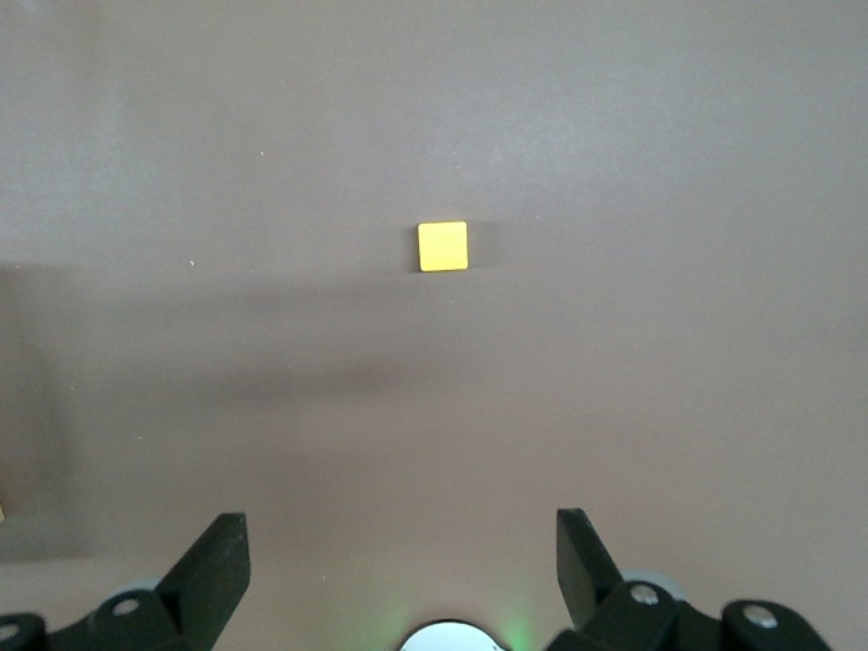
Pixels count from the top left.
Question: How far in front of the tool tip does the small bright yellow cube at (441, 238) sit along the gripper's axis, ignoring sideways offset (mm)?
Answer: 416 mm

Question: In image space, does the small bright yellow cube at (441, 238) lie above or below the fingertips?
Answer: above

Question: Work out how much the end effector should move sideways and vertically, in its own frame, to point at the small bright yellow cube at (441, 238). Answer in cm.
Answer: 2 cm right, 11 cm up

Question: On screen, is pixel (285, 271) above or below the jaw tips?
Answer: above

